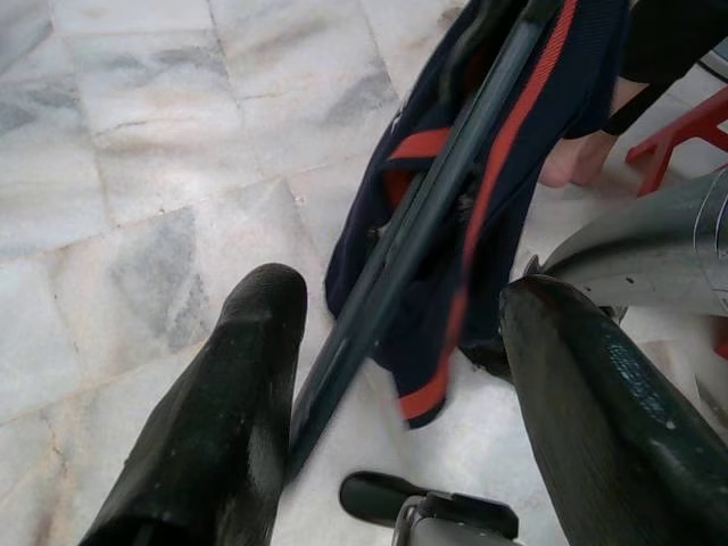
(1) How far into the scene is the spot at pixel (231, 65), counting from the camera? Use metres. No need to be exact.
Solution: The camera is 0.93 metres from the spot at pixel (231, 65).
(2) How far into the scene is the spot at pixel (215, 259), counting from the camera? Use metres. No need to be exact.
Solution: The camera is 0.79 metres from the spot at pixel (215, 259).
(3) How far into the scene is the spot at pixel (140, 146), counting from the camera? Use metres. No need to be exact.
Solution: The camera is 0.85 metres from the spot at pixel (140, 146).
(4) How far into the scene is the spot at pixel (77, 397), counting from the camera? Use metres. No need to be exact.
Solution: The camera is 0.70 metres from the spot at pixel (77, 397).
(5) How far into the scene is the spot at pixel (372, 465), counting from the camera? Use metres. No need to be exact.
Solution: The camera is 0.69 metres from the spot at pixel (372, 465).
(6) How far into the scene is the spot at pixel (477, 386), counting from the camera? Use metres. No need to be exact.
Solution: The camera is 0.76 metres from the spot at pixel (477, 386).
